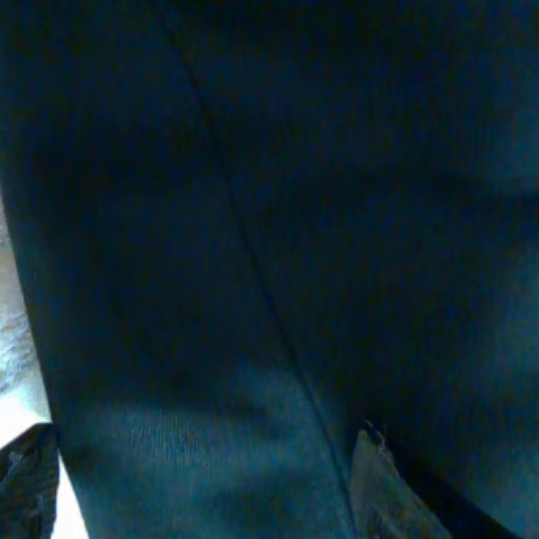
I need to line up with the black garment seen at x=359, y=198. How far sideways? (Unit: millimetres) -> 28mm right or so.
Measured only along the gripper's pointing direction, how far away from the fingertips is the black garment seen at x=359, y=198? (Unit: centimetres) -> 1.9cm.
